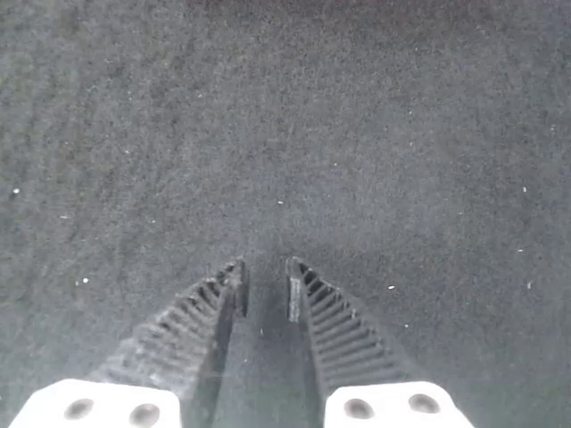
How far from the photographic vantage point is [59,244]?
0.506 feet

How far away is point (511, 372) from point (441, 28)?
5.49 inches

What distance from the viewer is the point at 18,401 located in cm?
15.1

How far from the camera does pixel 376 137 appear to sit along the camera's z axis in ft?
0.526

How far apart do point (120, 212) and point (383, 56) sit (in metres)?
0.120

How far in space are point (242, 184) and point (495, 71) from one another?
111 mm

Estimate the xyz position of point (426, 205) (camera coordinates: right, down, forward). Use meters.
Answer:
(0.058, -0.002, 0.160)

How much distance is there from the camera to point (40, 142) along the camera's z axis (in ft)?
0.510

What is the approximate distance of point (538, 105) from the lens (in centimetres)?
16.2

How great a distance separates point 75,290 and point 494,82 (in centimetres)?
18.3

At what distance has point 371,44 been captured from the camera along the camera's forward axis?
0.531ft

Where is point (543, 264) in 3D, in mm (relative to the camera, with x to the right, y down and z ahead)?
(104, 21, 160)

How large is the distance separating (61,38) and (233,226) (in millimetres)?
98

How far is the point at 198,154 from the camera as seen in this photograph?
158 millimetres

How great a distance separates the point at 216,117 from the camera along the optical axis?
159mm

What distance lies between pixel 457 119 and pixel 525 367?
4.00 inches

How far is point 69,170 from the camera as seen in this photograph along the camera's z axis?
0.511 ft

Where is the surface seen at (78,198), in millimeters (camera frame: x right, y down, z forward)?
(-77, -5, 155)
